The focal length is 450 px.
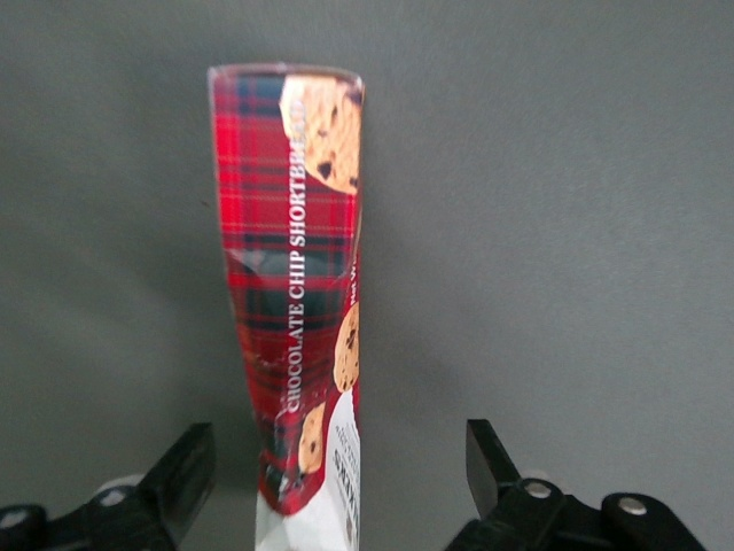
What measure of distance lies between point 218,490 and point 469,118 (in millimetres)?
250

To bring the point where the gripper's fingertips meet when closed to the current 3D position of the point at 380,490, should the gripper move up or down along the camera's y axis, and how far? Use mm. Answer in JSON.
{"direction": "down", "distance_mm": 78}

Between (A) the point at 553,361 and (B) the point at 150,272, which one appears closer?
(B) the point at 150,272

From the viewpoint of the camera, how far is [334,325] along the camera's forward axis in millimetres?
154

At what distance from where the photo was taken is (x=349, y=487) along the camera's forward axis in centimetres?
19.5

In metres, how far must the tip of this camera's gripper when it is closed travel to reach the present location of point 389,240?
0.098

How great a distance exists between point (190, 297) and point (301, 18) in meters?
0.140

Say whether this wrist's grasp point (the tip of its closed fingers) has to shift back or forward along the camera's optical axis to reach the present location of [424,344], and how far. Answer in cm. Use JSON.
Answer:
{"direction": "forward", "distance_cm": 8.2}

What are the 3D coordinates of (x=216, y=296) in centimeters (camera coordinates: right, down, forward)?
(-7.8, 0.8, 22.6)

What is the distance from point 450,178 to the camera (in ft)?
0.712

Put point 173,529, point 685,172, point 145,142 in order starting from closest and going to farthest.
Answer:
point 173,529 → point 145,142 → point 685,172

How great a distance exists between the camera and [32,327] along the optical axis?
220 mm

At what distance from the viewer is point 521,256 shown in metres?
0.235

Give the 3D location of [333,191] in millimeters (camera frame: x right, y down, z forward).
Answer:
(-11, -27, 133)

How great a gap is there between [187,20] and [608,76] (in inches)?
7.47

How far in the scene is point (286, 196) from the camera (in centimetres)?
12.7

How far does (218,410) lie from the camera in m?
0.247

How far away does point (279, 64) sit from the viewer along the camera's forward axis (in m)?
0.191

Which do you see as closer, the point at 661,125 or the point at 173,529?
the point at 173,529

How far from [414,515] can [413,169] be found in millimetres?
217

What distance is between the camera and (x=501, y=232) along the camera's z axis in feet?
0.753

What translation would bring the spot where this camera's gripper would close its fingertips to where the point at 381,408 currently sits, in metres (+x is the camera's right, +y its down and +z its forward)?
(0.019, 0.020, 0.092)

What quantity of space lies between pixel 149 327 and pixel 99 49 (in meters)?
0.127

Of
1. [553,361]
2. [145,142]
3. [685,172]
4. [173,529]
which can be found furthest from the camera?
[553,361]

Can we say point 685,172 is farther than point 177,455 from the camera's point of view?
Yes

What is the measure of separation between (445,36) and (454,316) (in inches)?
5.37

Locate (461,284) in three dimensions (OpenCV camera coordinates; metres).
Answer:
(0.049, 0.001, 0.236)
